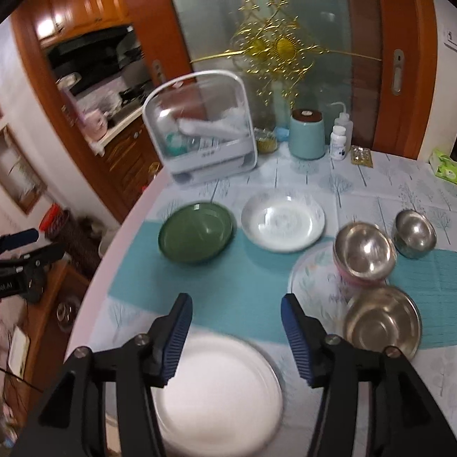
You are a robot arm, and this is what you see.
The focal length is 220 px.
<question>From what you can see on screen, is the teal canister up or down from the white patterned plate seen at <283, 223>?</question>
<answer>Up.</answer>
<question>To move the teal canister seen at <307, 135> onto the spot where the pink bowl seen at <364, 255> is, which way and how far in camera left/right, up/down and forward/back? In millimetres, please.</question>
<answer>Right: 39 mm, down: 314 mm, back: 173 mm.</answer>
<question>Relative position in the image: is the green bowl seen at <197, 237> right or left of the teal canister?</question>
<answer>Left.</answer>
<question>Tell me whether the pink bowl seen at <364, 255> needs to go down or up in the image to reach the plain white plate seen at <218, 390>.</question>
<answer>Down.</answer>
